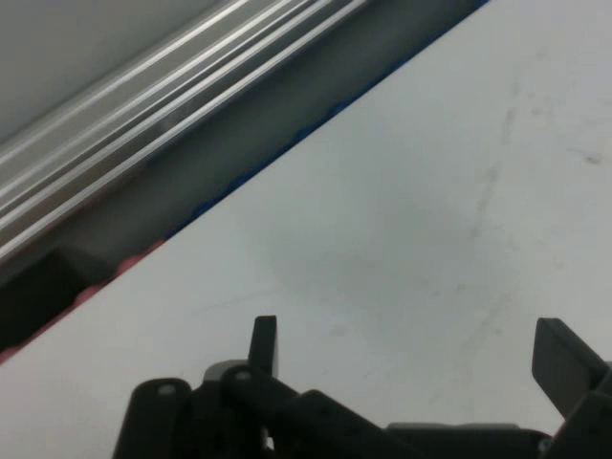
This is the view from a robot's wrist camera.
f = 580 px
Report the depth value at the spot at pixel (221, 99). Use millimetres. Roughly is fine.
486 millimeters.
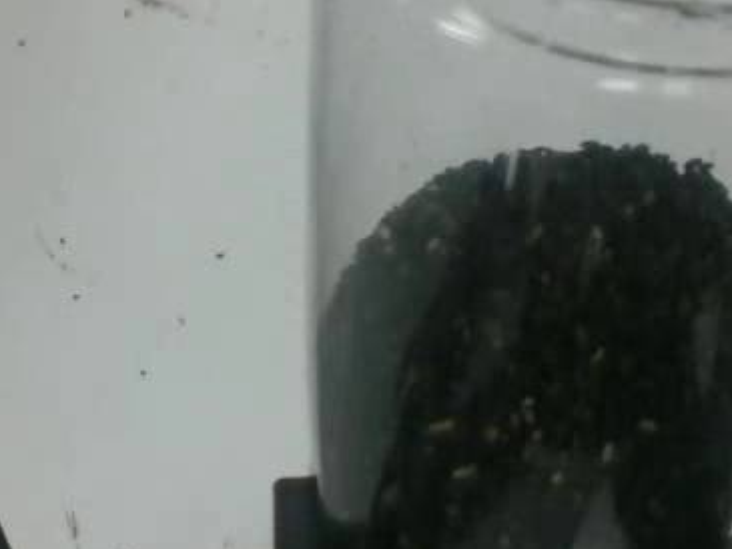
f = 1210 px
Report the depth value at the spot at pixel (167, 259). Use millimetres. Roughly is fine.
476 millimeters.
